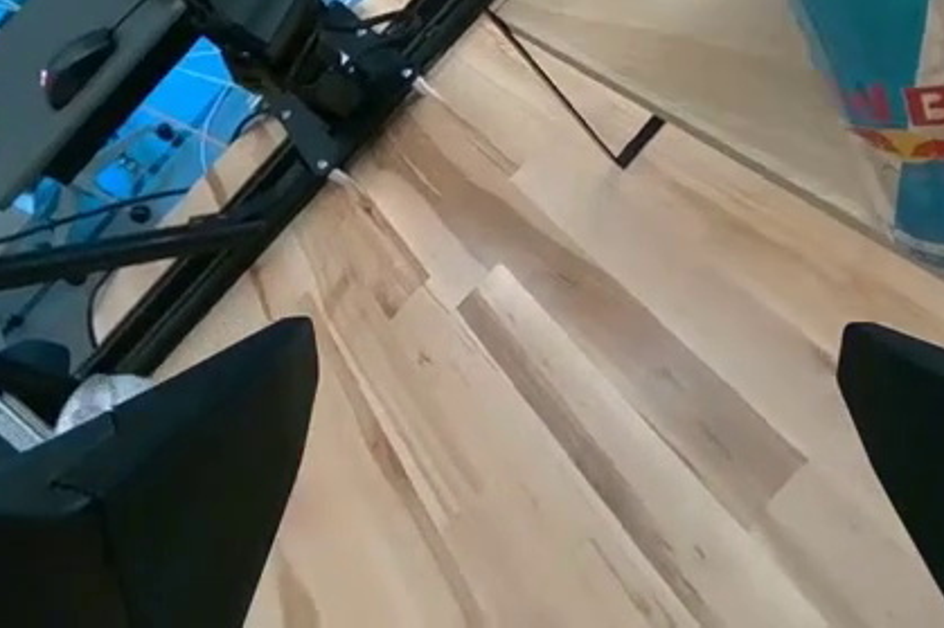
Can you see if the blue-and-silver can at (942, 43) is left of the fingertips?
nope

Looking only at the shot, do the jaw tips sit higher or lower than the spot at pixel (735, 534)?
higher

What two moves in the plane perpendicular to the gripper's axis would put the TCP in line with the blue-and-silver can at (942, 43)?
right by 6.1 centimeters, then up by 4.1 centimeters

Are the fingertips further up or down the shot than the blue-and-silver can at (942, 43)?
down

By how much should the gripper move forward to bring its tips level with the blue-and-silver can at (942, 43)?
3.2 centimeters

